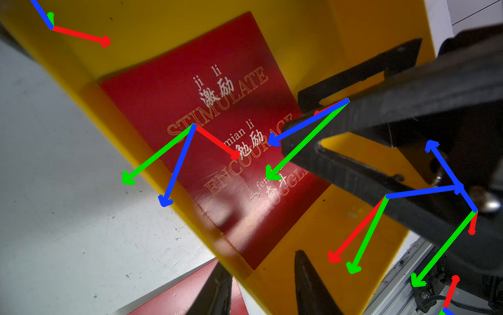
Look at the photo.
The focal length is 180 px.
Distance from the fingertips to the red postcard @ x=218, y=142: 67 millimeters.
